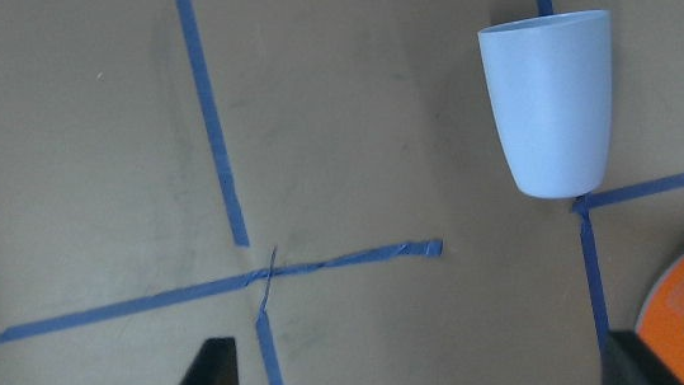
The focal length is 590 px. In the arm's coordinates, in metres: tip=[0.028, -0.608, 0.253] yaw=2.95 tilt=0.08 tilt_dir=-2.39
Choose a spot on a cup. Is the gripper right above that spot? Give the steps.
Cup: pixel (548, 62)
Going straight down, the gripper lands at: (376, 203)
Gap right in the picture ≈ 0.096 m
Gap up in the picture ≈ 0.089 m
Picture right, in the arm's axes = (cos(yaw), sin(yaw)) = (cos(2.95), sin(2.95)) = (-0.982, 0.190)
Picture up, in the arm's axes = (-sin(yaw), cos(yaw)) = (-0.190, -0.982)
Move = gap right × picture right + gap up × picture up = 0.096 × (-0.982, 0.190) + 0.089 × (-0.190, -0.982) = (-0.111, -0.069) m
New position = tip + move = (0.028, -0.608) + (-0.111, -0.069) = (-0.083, -0.677) m
Length of the move = √((-0.111)² + (-0.069)²) = 0.131 m
Lined up (within 0.02 m)? 0.131 ≥ 0.02, so no
